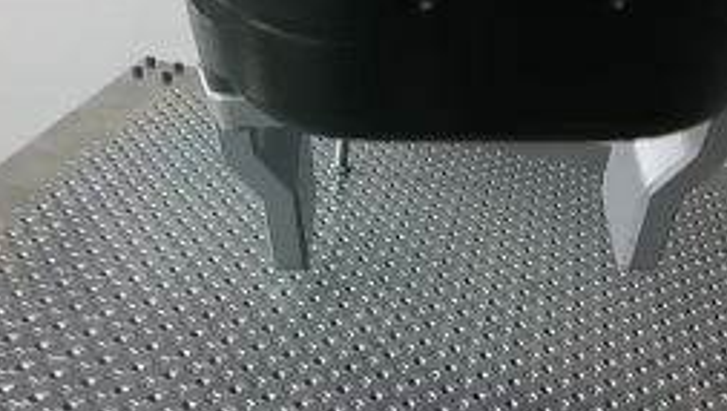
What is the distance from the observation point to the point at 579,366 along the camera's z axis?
1.829 feet

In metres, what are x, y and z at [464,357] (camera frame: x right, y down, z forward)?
(0.064, 0.097, 0.555)

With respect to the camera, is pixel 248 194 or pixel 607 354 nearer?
pixel 607 354

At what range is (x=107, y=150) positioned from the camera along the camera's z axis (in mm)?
743

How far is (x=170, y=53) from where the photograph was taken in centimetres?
144.5

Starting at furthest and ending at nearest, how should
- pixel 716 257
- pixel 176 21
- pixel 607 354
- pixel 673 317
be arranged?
pixel 176 21, pixel 716 257, pixel 673 317, pixel 607 354

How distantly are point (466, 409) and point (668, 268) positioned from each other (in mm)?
246

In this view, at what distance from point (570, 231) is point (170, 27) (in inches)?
35.98

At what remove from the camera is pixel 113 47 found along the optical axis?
146.4 cm

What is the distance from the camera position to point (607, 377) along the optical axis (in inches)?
21.69

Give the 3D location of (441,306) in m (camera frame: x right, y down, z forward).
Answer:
(0.054, 0.070, 0.602)

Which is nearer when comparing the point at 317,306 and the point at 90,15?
the point at 317,306

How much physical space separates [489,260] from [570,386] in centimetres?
14.2

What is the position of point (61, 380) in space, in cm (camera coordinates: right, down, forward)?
(-17.1, 10.0, 50.5)

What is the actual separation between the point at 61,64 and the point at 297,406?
45.58 inches

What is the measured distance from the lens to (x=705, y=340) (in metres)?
0.59

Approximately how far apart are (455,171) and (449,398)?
29.7cm

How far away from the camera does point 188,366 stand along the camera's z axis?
52.6 cm

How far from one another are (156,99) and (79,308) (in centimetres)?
32.7

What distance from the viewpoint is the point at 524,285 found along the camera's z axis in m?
0.63

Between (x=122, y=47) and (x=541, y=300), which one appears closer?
(x=541, y=300)

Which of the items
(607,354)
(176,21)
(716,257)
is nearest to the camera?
(607,354)

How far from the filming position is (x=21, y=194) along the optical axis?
26.49 inches
